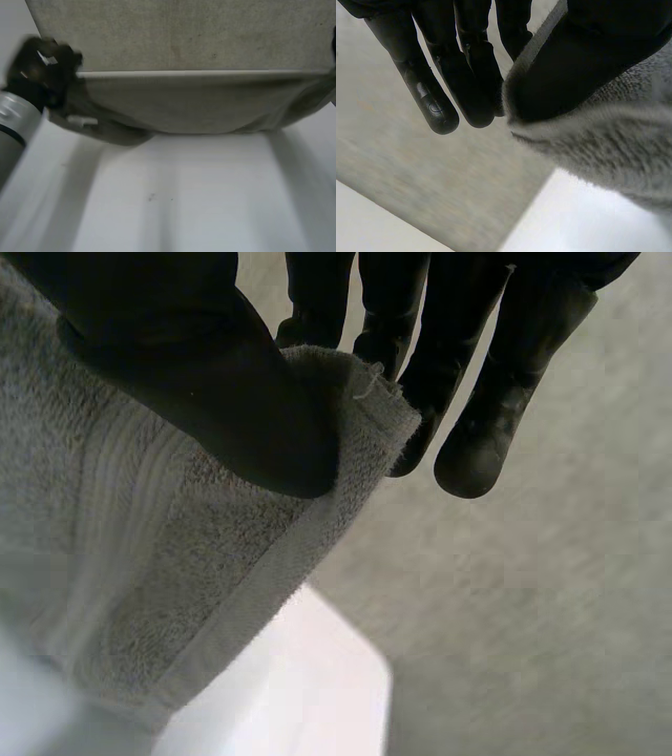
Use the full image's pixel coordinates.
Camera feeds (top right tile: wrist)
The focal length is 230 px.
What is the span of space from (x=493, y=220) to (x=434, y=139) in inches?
12.76

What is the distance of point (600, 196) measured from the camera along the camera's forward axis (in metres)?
0.48

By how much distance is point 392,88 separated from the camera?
65.9cm

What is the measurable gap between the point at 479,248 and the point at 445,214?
0.16 m

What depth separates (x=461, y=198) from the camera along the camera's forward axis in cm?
71.0

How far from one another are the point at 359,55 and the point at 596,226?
743mm

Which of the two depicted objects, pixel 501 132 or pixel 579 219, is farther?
pixel 501 132

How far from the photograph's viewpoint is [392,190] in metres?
0.67

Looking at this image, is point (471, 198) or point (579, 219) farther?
point (471, 198)

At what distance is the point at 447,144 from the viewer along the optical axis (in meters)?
0.69

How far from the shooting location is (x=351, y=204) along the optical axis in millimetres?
587

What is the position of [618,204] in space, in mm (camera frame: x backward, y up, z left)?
(-434, -154, -223)

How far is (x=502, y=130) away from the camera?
725 millimetres

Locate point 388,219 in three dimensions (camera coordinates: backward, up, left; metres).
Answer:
(-0.628, -0.263, 0.326)

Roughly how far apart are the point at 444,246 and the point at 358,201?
0.917 ft

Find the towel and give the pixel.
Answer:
(619,145)

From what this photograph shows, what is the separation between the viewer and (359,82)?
2.104ft

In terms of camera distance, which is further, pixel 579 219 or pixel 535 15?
pixel 535 15
